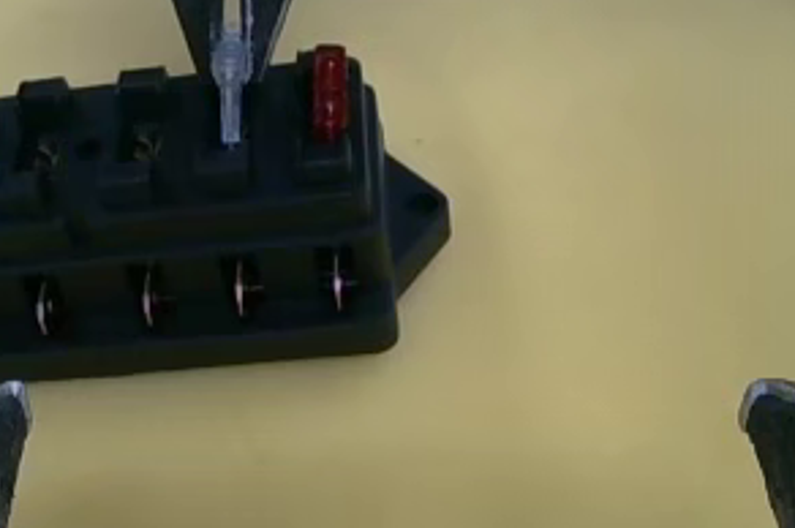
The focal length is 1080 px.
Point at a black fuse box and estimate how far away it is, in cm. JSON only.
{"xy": [53, 232], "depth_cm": 15.9}
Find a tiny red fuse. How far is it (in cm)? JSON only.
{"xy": [330, 110], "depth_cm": 15.5}
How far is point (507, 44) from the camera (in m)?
0.208
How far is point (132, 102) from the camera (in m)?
0.166
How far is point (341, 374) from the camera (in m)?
0.163
